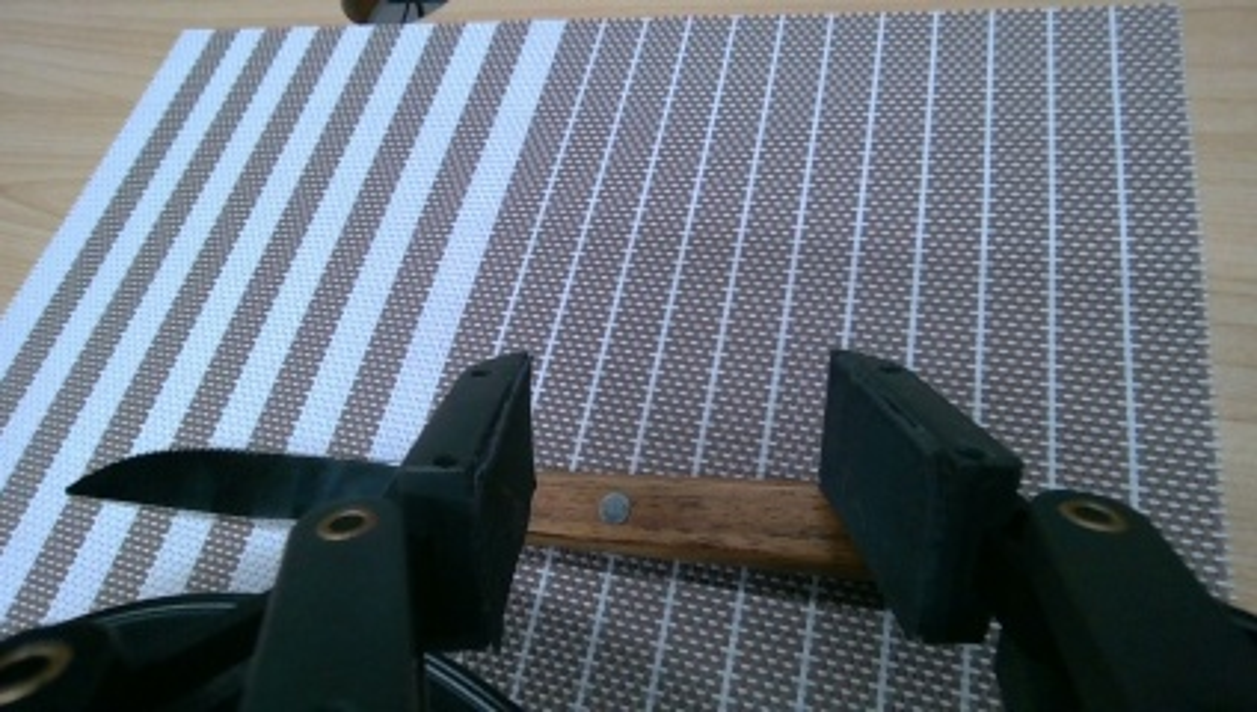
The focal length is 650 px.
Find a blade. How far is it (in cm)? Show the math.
Location: (238, 482)
Edge pixels: (229, 515), (232, 453)
Size in the image = √((232 − 229)² + (515 − 453)²) = 62 px
True size ≈ 1.4 cm
Depth = focal length × true size / size in the image = 650 × 1.4 / 62 = 14.7 cm
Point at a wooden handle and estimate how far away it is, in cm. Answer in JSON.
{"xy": [748, 523], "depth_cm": 9.6}
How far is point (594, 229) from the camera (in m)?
0.159
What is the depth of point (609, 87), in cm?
17.7
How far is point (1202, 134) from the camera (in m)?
0.135
